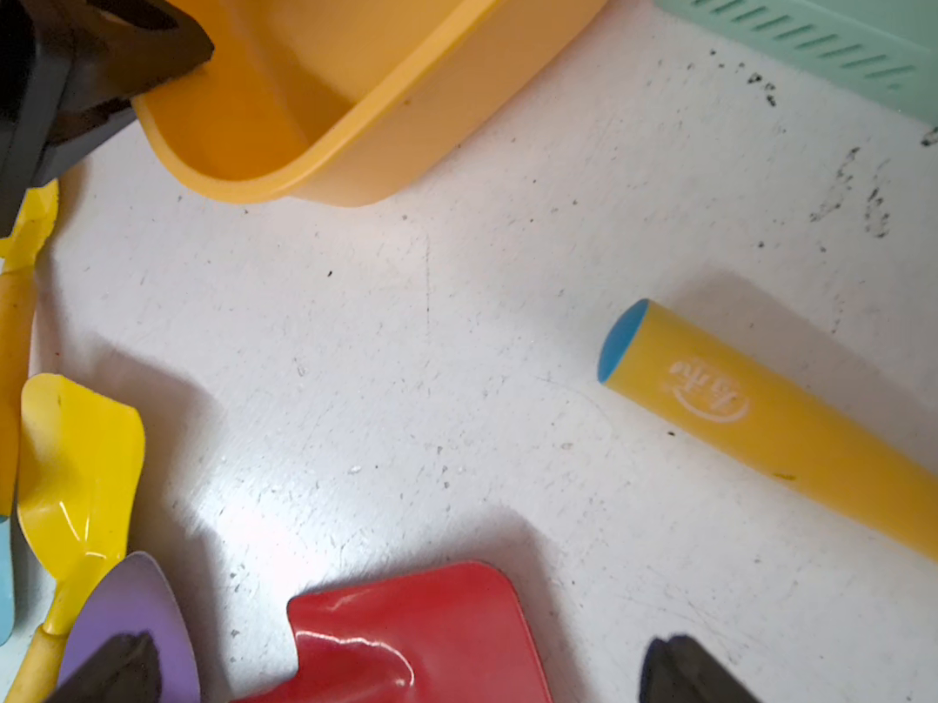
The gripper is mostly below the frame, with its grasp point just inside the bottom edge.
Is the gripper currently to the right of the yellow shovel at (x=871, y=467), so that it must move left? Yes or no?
no
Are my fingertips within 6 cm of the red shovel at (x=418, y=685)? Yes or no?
no
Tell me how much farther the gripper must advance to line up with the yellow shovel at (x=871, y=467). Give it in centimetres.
roughly 5.4 cm
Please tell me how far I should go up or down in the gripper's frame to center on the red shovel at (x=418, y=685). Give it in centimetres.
9.4 cm down
